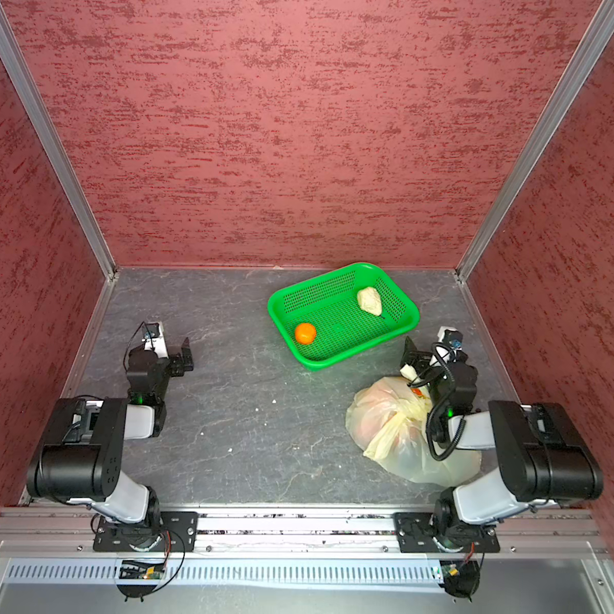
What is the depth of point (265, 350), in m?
1.036
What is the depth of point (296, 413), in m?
0.926
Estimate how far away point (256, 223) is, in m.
1.130
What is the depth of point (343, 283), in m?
1.137
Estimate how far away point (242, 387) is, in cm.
96.5
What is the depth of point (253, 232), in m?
1.150
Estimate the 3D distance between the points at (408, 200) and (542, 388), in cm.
60.0
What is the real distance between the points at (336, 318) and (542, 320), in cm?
51.4
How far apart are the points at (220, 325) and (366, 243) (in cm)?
53.2
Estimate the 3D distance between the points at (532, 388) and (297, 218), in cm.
78.0
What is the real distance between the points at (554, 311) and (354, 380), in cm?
50.2
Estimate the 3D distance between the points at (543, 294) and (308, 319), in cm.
59.2
